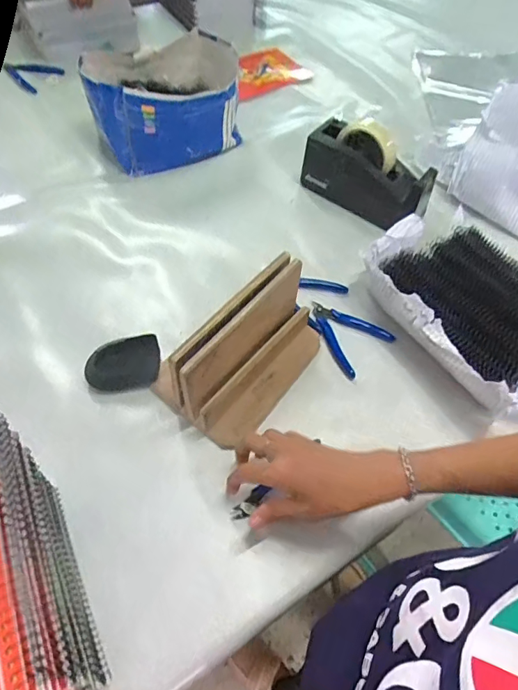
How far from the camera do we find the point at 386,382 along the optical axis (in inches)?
23.08

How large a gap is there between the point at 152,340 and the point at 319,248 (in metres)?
0.30

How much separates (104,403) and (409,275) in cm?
42.7

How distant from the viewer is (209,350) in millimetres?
467

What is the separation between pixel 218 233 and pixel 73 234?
0.21 meters

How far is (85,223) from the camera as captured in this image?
678mm

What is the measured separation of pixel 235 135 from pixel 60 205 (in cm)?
31.1

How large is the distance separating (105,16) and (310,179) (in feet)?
1.66

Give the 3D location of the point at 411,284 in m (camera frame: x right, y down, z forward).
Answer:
(0.205, -0.082, 0.620)

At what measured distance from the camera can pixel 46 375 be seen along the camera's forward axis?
0.56 metres

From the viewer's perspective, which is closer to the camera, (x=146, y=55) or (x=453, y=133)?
(x=146, y=55)

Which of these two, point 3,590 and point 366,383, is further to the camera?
point 366,383

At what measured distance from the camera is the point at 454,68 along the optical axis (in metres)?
1.02

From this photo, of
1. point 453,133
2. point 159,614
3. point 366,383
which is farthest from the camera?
point 453,133

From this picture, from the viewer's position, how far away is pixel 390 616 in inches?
13.17

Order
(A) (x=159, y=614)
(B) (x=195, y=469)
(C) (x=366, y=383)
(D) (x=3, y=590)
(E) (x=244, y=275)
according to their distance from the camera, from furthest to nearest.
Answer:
(E) (x=244, y=275), (C) (x=366, y=383), (B) (x=195, y=469), (A) (x=159, y=614), (D) (x=3, y=590)

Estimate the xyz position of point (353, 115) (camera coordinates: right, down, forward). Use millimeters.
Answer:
(181, -441, 888)

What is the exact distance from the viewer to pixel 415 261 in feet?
2.15

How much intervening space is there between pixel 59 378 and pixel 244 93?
695mm

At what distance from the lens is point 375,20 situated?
1088 millimetres

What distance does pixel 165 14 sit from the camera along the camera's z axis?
3.390ft

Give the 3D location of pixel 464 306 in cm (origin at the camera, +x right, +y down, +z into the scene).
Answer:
(27.2, -5.1, 61.3)
